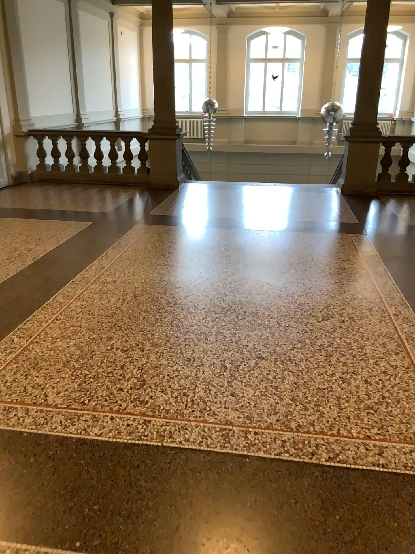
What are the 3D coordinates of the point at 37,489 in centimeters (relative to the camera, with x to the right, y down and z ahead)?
(-68, 87, 183)

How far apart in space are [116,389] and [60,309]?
1.16m

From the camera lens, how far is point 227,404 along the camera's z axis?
2.35 metres

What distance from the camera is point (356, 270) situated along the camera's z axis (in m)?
4.20

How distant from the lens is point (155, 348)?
2.87 meters

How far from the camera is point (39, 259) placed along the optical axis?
440 cm

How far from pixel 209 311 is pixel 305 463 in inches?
60.9

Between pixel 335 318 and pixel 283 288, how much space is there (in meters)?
0.63

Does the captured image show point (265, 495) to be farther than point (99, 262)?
No

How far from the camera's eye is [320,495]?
5.97ft

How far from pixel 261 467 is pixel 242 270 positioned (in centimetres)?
239

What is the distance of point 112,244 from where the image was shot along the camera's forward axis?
480cm

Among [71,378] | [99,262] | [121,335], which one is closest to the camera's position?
[71,378]

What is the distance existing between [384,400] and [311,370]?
43 cm

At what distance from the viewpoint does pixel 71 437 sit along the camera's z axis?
6.93 ft

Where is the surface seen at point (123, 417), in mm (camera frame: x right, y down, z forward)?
(-406, 714, 2240)

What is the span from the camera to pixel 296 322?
3.23m

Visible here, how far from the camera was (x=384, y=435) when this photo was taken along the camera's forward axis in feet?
7.02

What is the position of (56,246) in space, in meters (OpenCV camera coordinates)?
(-1.54, -0.25, 4.72)

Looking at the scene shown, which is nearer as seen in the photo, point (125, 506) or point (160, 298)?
point (125, 506)

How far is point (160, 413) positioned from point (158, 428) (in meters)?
0.11

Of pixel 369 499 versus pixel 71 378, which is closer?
pixel 369 499

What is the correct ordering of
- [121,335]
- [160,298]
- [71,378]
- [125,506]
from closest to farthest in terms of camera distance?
[125,506]
[71,378]
[121,335]
[160,298]
